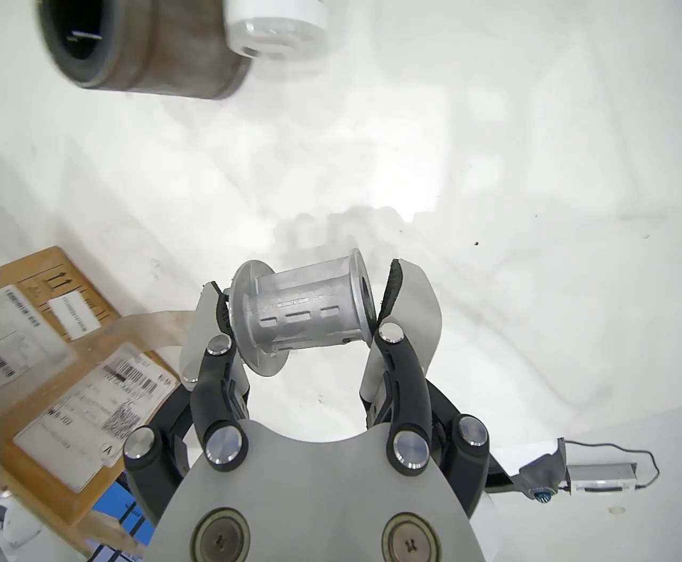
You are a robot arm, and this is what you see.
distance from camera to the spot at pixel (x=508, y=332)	0.143 m
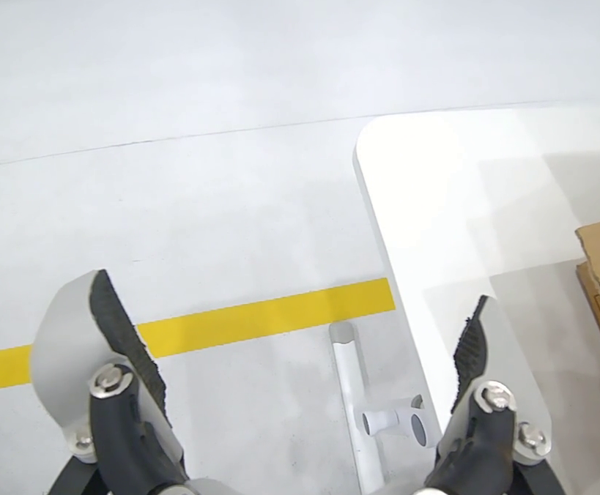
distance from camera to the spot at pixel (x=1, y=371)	0.822 m
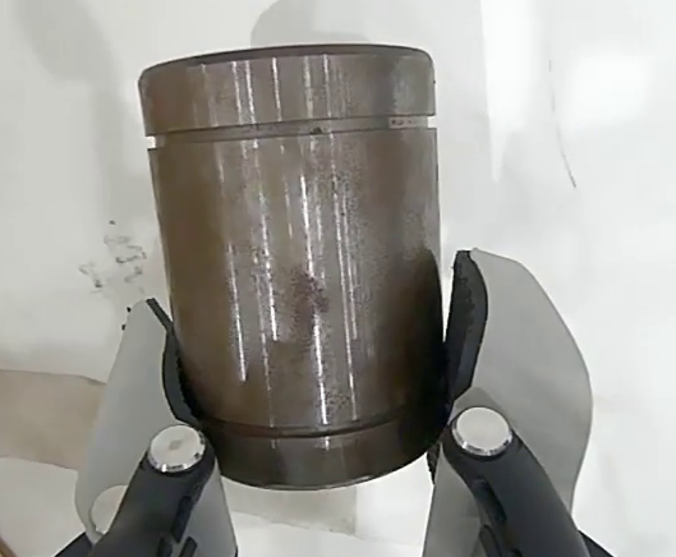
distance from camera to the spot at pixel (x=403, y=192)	0.101 m
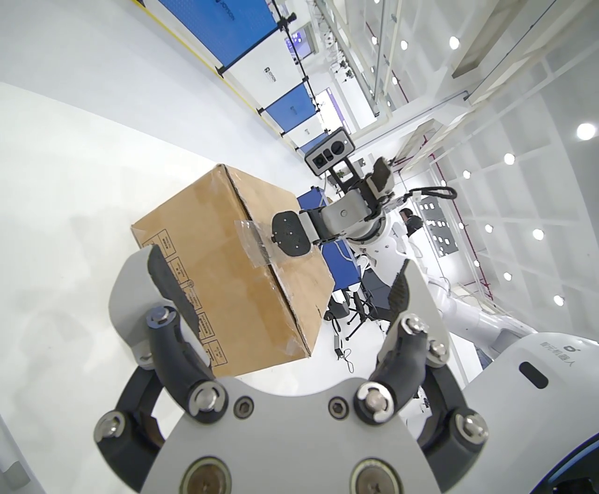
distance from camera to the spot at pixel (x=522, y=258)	4.819 m
